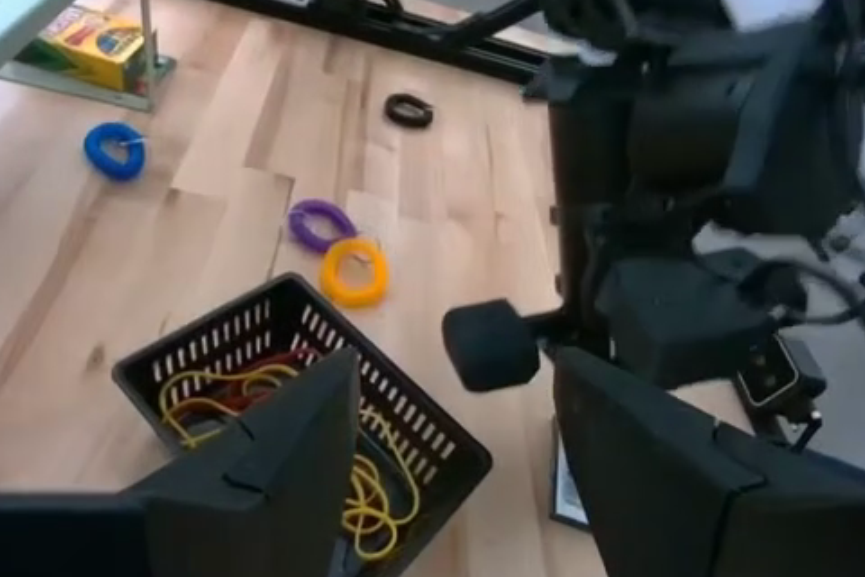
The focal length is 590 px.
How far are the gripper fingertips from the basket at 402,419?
21.6 centimetres

